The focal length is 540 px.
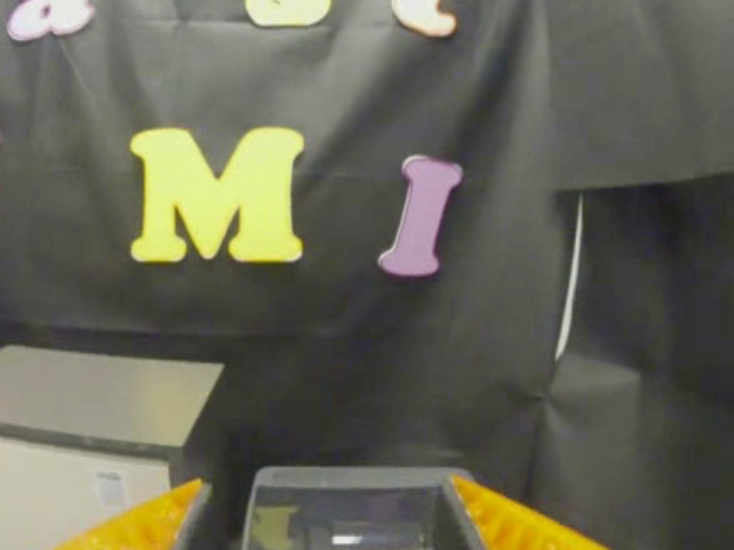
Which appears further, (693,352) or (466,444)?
(466,444)

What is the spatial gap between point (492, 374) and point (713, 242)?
592 mm

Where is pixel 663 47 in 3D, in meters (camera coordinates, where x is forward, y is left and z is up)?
(0.761, -0.530, 0.459)

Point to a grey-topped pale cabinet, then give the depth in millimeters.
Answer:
[54, 464], 432 millimeters

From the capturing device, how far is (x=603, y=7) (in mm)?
897

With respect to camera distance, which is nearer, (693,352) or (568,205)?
(693,352)

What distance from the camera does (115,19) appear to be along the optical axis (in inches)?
36.32

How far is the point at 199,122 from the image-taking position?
98.9cm

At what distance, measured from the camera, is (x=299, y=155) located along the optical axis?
3.395ft

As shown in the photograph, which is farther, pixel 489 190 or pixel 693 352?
pixel 489 190

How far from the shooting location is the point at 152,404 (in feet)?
1.995

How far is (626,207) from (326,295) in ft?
2.140

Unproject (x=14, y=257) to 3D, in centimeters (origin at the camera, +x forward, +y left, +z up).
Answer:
(96.7, 74.8, 4.5)

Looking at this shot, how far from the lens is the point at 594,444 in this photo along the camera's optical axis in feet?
3.203

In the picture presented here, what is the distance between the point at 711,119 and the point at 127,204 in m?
1.075

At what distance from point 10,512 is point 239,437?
73.7cm

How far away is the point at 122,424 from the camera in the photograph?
51.9 centimetres

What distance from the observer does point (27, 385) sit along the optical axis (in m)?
0.594
